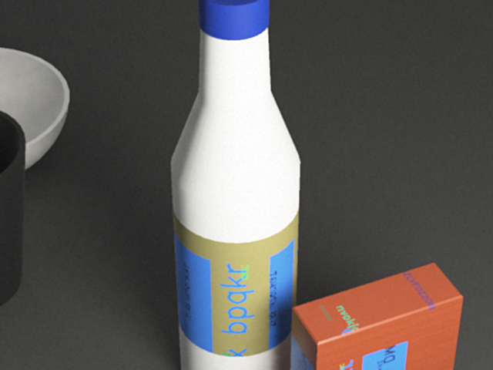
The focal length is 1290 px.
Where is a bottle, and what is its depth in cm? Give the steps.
Position in the image: (235, 202)
Edges: (172, 184), (298, 184)
Apparent span = 298 - 172 = 126 px
Physical span ≈ 5.8 cm
Depth = focal length · physical span / apparent span = 1290 · 5.8 / 126 = 59.4 cm
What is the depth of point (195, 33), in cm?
94.4
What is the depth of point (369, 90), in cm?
88.6
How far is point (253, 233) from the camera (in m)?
0.587
